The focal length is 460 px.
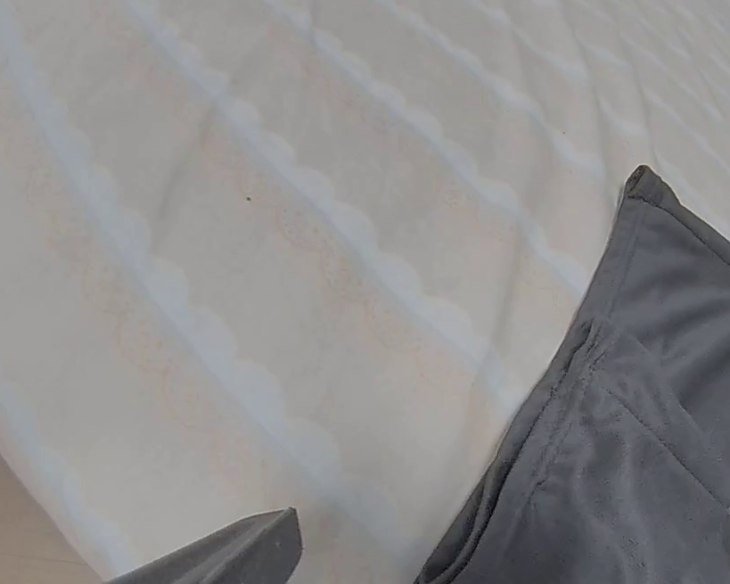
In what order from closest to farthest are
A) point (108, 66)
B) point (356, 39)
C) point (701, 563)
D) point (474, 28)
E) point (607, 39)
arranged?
point (701, 563) → point (108, 66) → point (356, 39) → point (474, 28) → point (607, 39)

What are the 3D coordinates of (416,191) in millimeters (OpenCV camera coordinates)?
(24, -50, 227)

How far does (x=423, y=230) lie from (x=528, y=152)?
0.094m

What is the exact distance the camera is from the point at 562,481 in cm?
16.8

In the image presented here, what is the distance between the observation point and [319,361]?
18.2 centimetres

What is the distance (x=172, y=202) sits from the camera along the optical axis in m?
0.201

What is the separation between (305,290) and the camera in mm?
194

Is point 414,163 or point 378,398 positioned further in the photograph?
point 414,163

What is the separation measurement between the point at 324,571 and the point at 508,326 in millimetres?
126

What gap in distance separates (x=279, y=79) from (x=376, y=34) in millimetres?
82

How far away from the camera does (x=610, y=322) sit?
0.681 feet

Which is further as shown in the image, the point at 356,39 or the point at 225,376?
the point at 356,39

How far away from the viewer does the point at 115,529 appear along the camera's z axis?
148 mm

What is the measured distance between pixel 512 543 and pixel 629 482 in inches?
2.41

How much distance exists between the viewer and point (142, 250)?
189 millimetres

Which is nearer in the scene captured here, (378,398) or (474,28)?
(378,398)

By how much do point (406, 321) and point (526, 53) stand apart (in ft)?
0.790

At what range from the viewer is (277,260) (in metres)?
0.197

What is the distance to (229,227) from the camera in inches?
7.91

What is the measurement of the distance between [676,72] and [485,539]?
45.8 cm

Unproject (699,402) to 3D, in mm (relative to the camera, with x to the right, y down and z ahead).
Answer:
(169, 59, 193)

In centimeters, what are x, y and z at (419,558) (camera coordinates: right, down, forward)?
(1.5, 9.7, 15.5)

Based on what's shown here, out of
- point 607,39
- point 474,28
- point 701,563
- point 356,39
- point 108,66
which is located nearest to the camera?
point 701,563
